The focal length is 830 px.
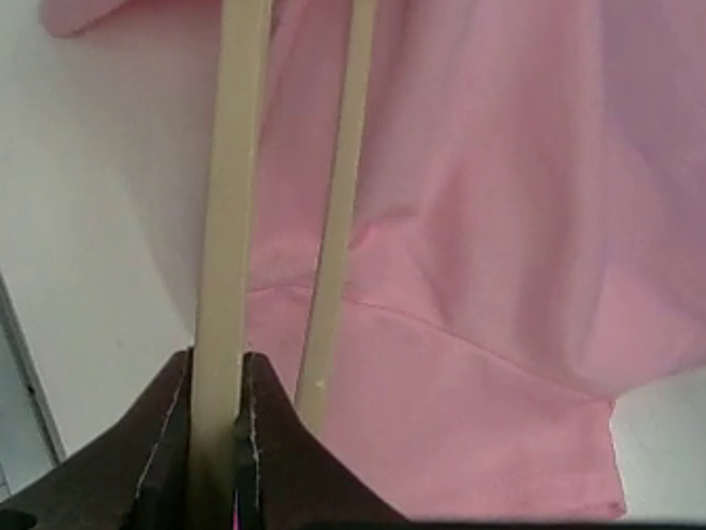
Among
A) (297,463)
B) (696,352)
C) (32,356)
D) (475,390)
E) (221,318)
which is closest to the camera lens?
(297,463)

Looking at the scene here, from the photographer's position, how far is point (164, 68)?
0.39m

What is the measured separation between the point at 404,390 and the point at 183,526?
24.9 centimetres

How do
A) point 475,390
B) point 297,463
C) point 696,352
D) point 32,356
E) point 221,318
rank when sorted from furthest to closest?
point 696,352 > point 475,390 > point 32,356 > point 221,318 > point 297,463

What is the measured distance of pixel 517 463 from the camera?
355 mm

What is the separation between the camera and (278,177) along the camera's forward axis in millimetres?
341

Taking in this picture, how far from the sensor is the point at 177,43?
0.40 meters

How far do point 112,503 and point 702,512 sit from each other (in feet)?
1.12

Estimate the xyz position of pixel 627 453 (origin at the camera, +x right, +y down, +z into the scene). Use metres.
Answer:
(0.117, 0.081, 0.367)

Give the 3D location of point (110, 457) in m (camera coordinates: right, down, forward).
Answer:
(-0.028, 0.022, 0.093)

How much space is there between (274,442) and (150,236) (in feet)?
0.89

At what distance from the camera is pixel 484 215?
1.150ft

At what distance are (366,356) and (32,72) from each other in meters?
0.20

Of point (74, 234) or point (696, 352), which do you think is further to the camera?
point (696, 352)

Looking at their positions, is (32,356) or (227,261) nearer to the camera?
(227,261)

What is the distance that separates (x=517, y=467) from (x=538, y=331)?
5.8 centimetres

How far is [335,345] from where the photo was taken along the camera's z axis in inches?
13.64

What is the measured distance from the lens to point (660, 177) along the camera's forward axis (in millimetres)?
417

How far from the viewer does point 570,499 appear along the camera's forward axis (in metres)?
0.35

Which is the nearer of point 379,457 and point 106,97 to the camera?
point 379,457

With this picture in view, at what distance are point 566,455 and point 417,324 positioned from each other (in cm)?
8.4

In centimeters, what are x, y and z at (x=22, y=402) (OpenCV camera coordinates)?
(-13.6, 5.7, 32.4)

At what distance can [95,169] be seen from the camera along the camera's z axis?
1.195 ft
